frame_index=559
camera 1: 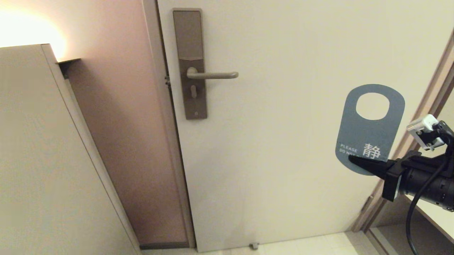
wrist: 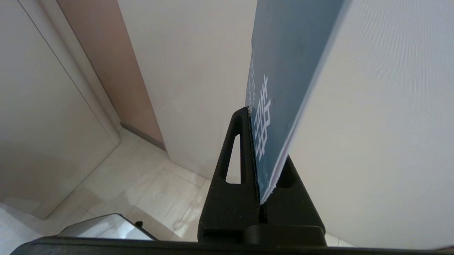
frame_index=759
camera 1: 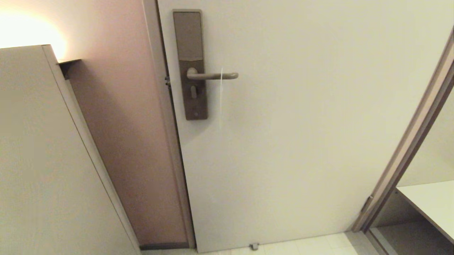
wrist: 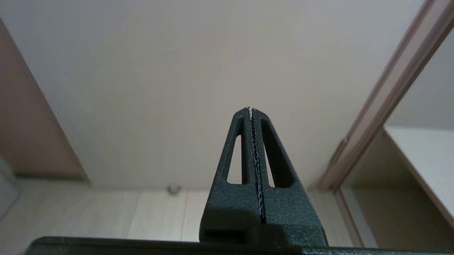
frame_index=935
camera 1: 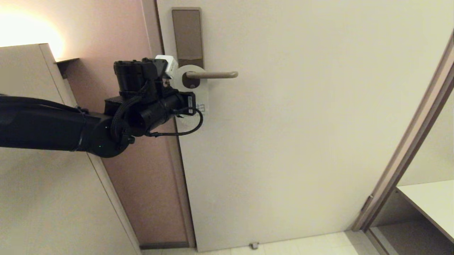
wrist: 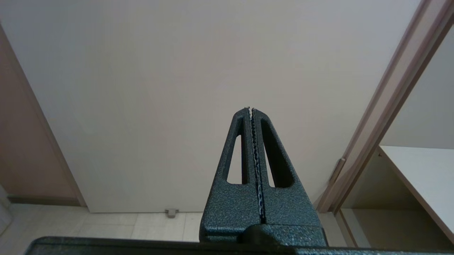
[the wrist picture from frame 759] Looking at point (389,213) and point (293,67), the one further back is point (389,213).
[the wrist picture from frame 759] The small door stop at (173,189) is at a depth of 94.3 cm.
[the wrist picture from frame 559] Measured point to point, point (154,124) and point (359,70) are 81.6 cm apart.
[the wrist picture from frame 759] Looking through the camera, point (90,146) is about 77.8 cm away.
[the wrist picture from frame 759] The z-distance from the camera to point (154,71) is 59.0 cm.
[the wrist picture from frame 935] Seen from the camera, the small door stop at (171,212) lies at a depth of 92.4 cm.
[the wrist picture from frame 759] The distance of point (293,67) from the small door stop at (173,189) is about 66.8 cm.
